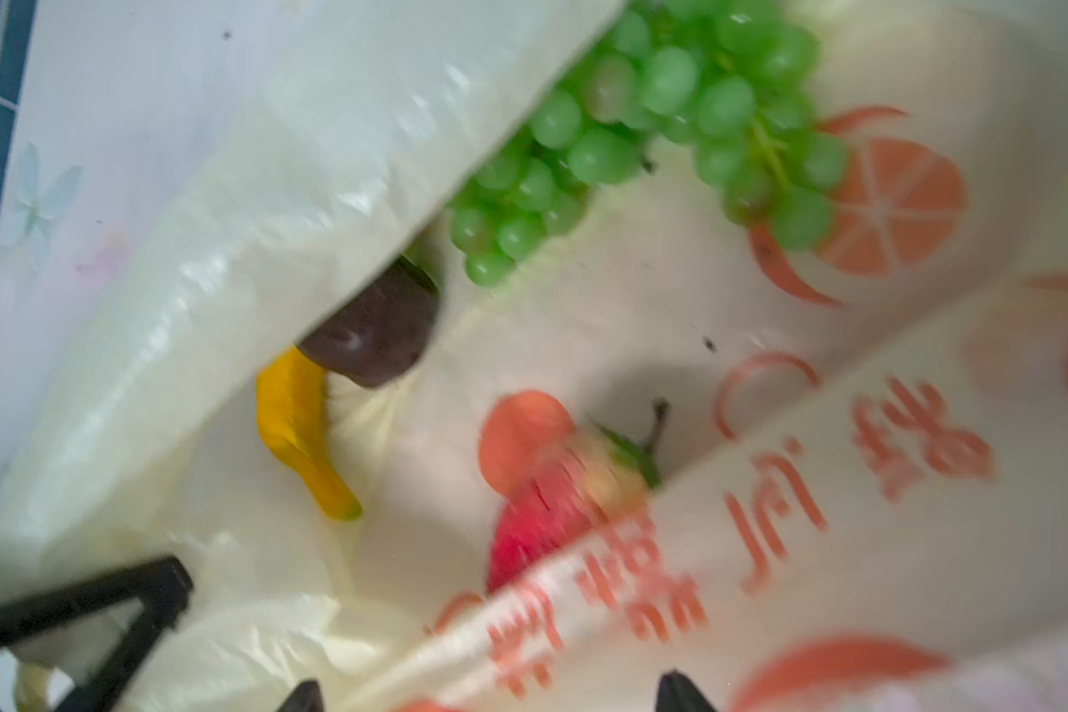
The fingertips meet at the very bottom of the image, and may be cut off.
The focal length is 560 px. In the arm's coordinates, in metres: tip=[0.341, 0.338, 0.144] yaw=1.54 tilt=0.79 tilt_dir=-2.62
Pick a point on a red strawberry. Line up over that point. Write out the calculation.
Red strawberry: pixel (595, 477)
Where the gripper would land: (590, 619)
Gap right in the image ≈ -0.001 m
Gap up in the image ≈ 0.035 m
Image right, in the arm's axes = (cos(yaw), sin(yaw)) = (cos(1.54), sin(1.54)) = (0.031, 1.000)
Image up, in the arm's axes = (-sin(yaw), cos(yaw)) = (-1.000, 0.031)
Move = gap right × image right + gap up × image up = -0.001 × (0.031, 1.000) + 0.035 × (-1.000, 0.031) = (-0.035, 0.000) m
New position = tip + move = (0.341, 0.338) + (-0.035, 0.000) = (0.306, 0.338) m
Distance to move = √((-0.035)² + 0.000²) = 0.035 m
Lined up already (within 0.02 m)? 0.035 ≥ 0.02, so no
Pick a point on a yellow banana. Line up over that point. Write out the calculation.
Yellow banana: pixel (294, 379)
Where the gripper would land: (590, 619)
Gap right in the image ≈ -0.139 m
Gap up in the image ≈ 0.076 m
Image right, in the arm's axes = (cos(yaw), sin(yaw)) = (cos(1.54), sin(1.54)) = (0.031, 1.000)
Image up, in the arm's axes = (-sin(yaw), cos(yaw)) = (-1.000, 0.031)
Move = gap right × image right + gap up × image up = -0.139 × (0.031, 1.000) + 0.076 × (-1.000, 0.031) = (-0.080, -0.137) m
New position = tip + move = (0.341, 0.338) + (-0.080, -0.137) = (0.261, 0.201) m
Distance to move = √((-0.080)² + (-0.137)²) = 0.159 m
Lined up already (within 0.02 m)? 0.159 ≥ 0.02, so no
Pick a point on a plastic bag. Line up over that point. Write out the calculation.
Plastic bag: pixel (1034, 7)
Where the gripper would land: (590, 619)
Gap right in the image ≈ 0.128 m
Gap up in the image ≈ 0.170 m
Image right, in the arm's axes = (cos(yaw), sin(yaw)) = (cos(1.54), sin(1.54)) = (0.031, 1.000)
Image up, in the arm's axes = (-sin(yaw), cos(yaw)) = (-1.000, 0.031)
Move = gap right × image right + gap up × image up = 0.128 × (0.031, 1.000) + 0.170 × (-1.000, 0.031) = (-0.166, 0.133) m
New position = tip + move = (0.341, 0.338) + (-0.166, 0.133) = (0.175, 0.471) m
Distance to move = √((-0.166)² + 0.133²) = 0.213 m
Lined up already (within 0.02 m)? 0.213 ≥ 0.02, so no
